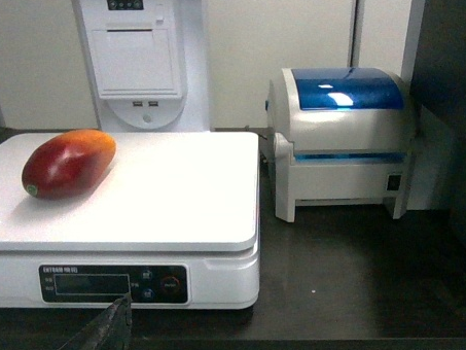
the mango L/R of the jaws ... Left.
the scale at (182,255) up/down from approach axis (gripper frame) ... Down: 0.141 m.
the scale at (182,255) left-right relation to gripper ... Left.
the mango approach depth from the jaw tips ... 0.283 m.
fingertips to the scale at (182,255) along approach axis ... 0.219 m.
